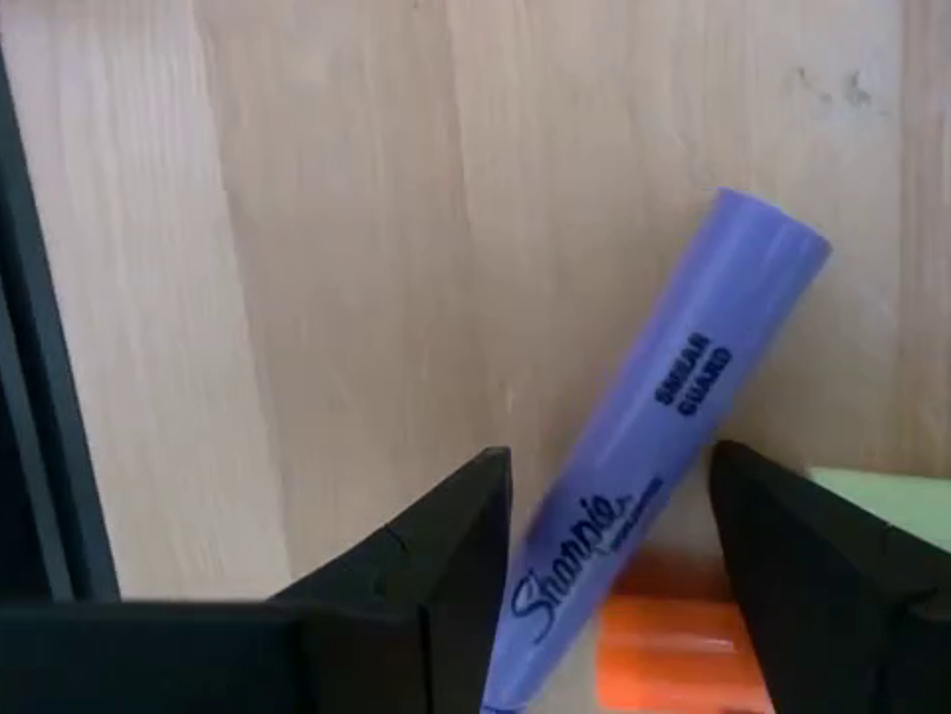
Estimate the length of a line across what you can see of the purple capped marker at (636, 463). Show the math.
Physical size ≈ 1.6 cm
Edges: (583, 432), (674, 485)
Apparent size = √((674 − 583)² + (485 − 432)²) = 105 px
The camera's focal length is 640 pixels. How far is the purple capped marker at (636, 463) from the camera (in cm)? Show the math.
Distance from the camera = focal length × physical size ÷ apparent size = 640 × 1.6 ÷ 105 = 9.8 cm
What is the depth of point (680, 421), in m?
0.09
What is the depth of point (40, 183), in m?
0.12
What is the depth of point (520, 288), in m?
0.11
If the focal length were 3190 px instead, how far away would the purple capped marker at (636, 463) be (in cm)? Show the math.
Distance from the camera = focal length × physical size ÷ apparent size = 3190 × 1.6 ÷ 105 = 48.6 cm
